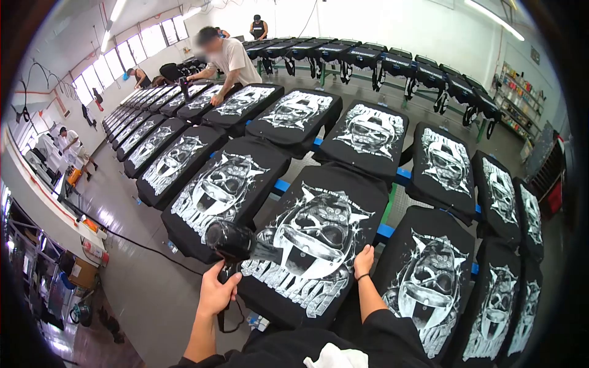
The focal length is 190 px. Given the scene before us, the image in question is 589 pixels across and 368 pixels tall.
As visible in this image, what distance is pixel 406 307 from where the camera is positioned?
1.456 feet

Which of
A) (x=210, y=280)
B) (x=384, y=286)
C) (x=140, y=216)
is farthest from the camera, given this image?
(x=140, y=216)

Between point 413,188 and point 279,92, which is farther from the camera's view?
point 279,92

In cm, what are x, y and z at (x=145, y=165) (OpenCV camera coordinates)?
(-107.9, -14.1, 111.0)

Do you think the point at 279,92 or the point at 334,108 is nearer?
the point at 334,108

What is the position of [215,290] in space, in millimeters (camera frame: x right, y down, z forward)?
(-151, 216, 321)

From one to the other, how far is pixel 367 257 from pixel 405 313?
26.3 centimetres

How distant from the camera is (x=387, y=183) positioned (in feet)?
2.614

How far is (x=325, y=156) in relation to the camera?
35.32 inches

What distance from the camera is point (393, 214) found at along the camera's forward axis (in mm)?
1463

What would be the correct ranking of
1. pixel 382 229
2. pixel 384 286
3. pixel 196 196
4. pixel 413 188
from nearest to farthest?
1. pixel 384 286
2. pixel 382 229
3. pixel 413 188
4. pixel 196 196

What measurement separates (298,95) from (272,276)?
124.9 centimetres

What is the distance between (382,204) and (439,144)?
641 millimetres

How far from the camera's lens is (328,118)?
3.928 ft

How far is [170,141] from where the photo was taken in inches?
48.94

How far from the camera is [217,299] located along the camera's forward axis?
313 millimetres

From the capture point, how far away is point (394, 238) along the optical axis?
623mm

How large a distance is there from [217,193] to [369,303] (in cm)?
76.4

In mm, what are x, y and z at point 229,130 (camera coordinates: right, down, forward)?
(-398, -362, 1182)

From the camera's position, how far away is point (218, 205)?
0.808 meters

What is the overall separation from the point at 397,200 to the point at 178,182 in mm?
1837

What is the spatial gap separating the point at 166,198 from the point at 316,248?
2.714ft

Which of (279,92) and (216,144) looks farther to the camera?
(279,92)
